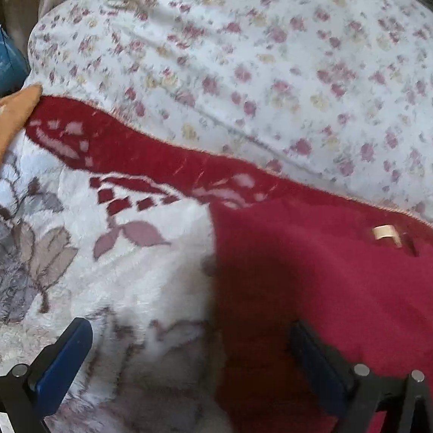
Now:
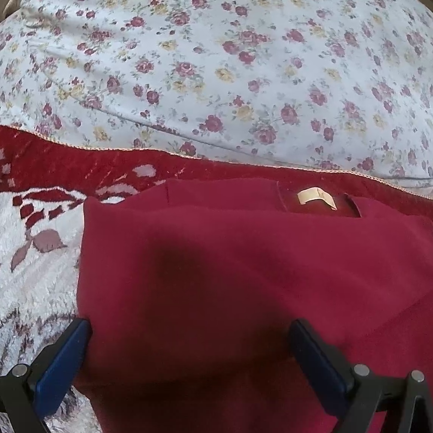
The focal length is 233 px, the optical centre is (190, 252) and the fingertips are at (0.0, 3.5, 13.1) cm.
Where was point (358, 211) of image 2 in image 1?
[416, 251]
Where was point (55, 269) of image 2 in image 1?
[164, 267]
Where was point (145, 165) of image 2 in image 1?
[242, 174]
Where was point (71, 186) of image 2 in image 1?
[160, 180]
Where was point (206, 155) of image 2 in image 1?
[290, 175]
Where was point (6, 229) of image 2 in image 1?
[81, 211]
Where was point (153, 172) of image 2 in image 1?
[252, 184]
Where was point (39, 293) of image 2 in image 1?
[143, 291]
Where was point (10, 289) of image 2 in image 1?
[99, 282]
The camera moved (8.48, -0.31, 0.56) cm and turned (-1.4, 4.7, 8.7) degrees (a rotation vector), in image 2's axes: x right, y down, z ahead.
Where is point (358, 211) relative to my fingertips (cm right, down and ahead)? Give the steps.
Same point in image 1: (416, 251)
Lens distortion: too large to triangulate
Estimated depth ~ 21.1 cm
Right of the camera ~ 19.1 cm
Down from the camera ~ -4.6 cm
Offset = (right, down, depth) - fingertips = (19.1, -4.6, 21.1) - (0.0, 3.5, 13.1) = (19.1, -8.1, 8.0) cm
Between the fingers? no
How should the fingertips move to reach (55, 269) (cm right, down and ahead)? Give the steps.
Same point in image 1: (164, 267)
Lens distortion: too large to triangulate
Estimated depth ~ 18.0 cm
Right of the camera ~ -11.9 cm
Down from the camera ~ 1.5 cm
Offset = (right, down, depth) - fingertips = (-11.9, 1.5, 18.0) - (0.0, 3.5, 13.1) = (-11.9, -2.0, 4.9) cm
Between the fingers? no
